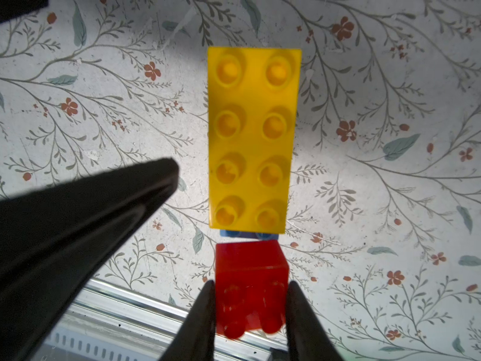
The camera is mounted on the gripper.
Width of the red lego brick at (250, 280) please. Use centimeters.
Maybe 3.0 centimeters.
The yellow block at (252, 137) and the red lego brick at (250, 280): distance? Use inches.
The distance is about 2.2 inches.
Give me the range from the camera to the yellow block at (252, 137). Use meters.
That's 0.075 meters.
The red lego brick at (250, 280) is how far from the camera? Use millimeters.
Around 84 millimeters.
